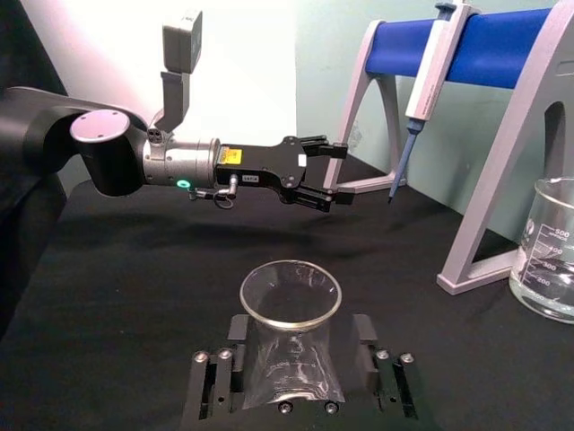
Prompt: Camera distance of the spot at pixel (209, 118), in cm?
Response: Depth: 106.1 cm.

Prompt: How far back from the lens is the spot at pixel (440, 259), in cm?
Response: 43.4 cm, roughly.

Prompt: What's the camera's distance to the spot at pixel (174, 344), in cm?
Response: That's 32.1 cm.

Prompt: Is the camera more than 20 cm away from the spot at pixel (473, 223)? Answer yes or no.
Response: Yes

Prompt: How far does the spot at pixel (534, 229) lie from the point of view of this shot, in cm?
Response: That's 33.1 cm.

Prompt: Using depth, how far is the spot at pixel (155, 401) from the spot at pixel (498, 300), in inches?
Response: I get 13.3 in.

